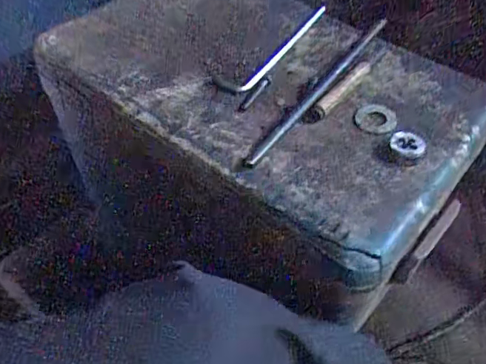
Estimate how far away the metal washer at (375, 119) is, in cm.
51.9
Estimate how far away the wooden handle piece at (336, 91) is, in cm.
52.9
